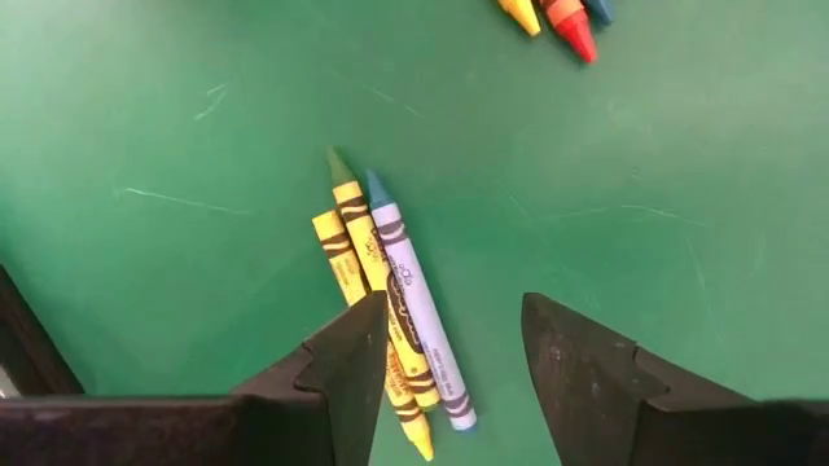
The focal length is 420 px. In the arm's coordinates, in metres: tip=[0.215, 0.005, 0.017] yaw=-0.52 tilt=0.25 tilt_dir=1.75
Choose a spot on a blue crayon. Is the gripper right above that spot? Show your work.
Blue crayon: pixel (395, 241)
Going straight down, the gripper lands at: (463, 282)
Error right in the image ≈ -0.020 m
Error up in the image ≈ 0.014 m
Image right, in the arm's axes = (cos(yaw), sin(yaw)) = (cos(-0.52), sin(-0.52)) = (0.868, -0.497)
Image up, in the arm's axes = (-sin(yaw), cos(yaw)) = (0.497, 0.868)
Move = error right × image right + error up × image up = -0.020 × (0.868, -0.497) + 0.014 × (0.497, 0.868) = (-0.010, 0.022) m
Goal = tip + move = (0.215, 0.005) + (-0.010, 0.022) = (0.205, 0.027) m
Length of the move = √((-0.010)² + 0.022²) = 0.024 m
Lined up (within 0.02 m)? 0.024 ≥ 0.02, so no
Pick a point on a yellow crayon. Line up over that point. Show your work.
Yellow crayon: pixel (350, 198)
Going straight down, the gripper lands at: (463, 282)
Error right in the image ≈ -0.035 m
Error up in the image ≈ 0.027 m
Image right, in the arm's axes = (cos(yaw), sin(yaw)) = (cos(-0.52), sin(-0.52)) = (0.868, -0.497)
Image up, in the arm's axes = (-sin(yaw), cos(yaw)) = (0.497, 0.868)
Move = error right × image right + error up × image up = -0.035 × (0.868, -0.497) + 0.027 × (0.497, 0.868) = (-0.017, 0.041) m
Goal = tip + move = (0.215, 0.005) + (-0.017, 0.041) = (0.198, 0.046) m
Length of the move = √((-0.017)² + 0.041²) = 0.044 m
Lined up to begin with (within 0.02 m)? 0.044 ≥ 0.02, so no
